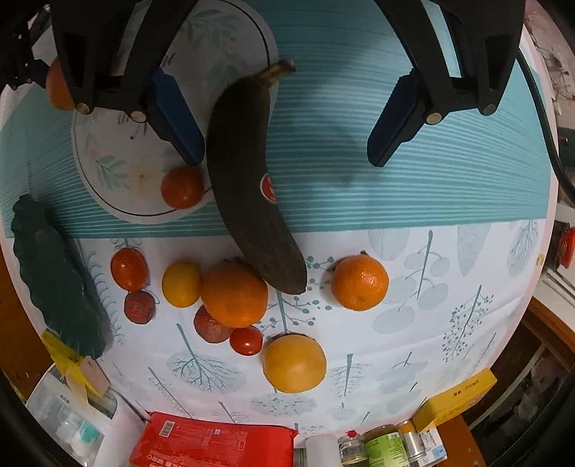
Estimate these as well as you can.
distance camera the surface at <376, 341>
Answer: approximately 184 millimetres
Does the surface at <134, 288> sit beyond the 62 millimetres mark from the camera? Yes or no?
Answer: yes
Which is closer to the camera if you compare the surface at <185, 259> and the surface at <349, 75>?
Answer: the surface at <349, 75>
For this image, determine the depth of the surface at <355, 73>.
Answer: approximately 122 millimetres
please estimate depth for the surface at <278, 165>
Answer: approximately 139 millimetres
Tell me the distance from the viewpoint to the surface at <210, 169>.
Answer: approximately 113 millimetres
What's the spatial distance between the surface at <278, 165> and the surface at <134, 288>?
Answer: approximately 147 millimetres
